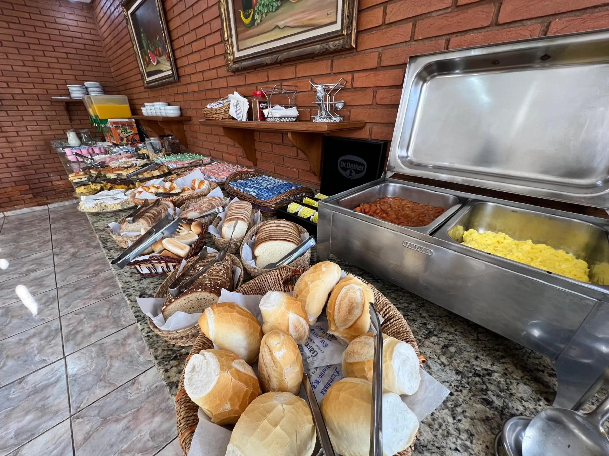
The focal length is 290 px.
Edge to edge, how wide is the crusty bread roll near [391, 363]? 7.3 centimetres.
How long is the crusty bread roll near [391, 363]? 10.9 centimetres.
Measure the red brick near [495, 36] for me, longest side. 21.3 centimetres.
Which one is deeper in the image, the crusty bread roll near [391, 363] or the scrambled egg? The scrambled egg.
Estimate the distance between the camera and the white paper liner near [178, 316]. 50.6 centimetres.
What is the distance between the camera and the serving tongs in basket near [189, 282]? 57.9 centimetres.
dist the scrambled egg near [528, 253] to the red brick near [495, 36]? 50.2 centimetres.
